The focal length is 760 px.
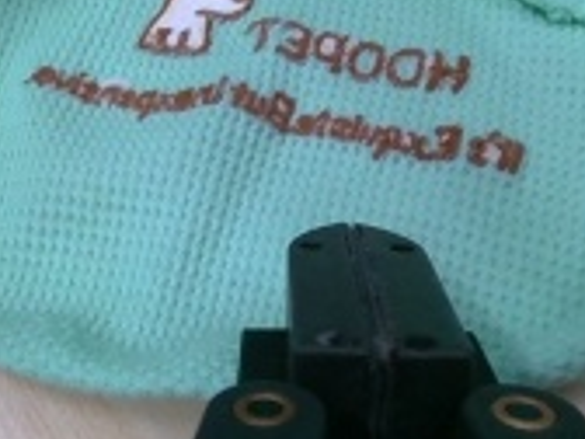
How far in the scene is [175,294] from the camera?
0.114 metres

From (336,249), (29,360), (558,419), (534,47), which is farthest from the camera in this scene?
(534,47)

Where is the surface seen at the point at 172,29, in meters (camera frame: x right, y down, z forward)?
(-0.025, -0.039, 0.158)

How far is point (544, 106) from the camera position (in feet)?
0.469

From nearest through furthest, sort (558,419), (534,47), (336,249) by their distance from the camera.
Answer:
(558,419) → (336,249) → (534,47)

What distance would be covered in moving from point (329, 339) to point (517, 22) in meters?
0.102

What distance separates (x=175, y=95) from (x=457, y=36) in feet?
0.187

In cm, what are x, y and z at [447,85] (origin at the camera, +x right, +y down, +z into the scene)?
(3.0, -2.6, 14.7)

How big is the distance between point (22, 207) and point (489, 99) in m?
0.090

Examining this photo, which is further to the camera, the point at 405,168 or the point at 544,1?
the point at 544,1

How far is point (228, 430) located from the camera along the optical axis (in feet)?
0.216

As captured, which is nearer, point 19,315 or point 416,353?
point 416,353

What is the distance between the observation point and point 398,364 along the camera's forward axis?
72 mm

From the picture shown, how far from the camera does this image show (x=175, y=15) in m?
0.159

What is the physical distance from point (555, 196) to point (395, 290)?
0.063 m

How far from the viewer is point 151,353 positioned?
11.0 cm

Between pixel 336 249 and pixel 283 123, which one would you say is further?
pixel 283 123

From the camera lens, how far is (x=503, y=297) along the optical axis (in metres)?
0.110

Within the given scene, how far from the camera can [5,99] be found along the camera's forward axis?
0.153 m

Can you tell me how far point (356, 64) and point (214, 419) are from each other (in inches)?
3.85

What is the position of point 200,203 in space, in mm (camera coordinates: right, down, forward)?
(-15, -3, 124)

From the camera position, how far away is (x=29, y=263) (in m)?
0.136

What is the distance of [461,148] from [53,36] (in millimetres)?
87
